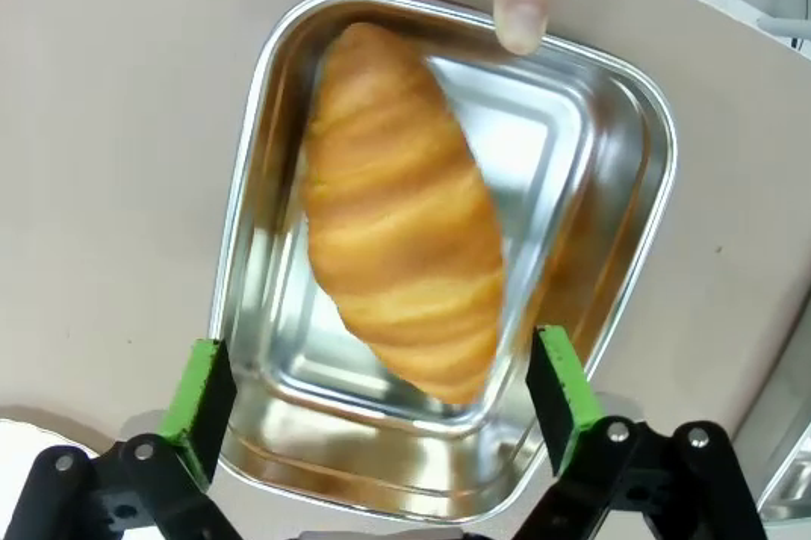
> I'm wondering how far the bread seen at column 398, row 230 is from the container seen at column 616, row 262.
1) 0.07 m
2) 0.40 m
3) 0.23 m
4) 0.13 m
1)
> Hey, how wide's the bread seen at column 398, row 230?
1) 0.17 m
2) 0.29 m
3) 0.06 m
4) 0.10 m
3)
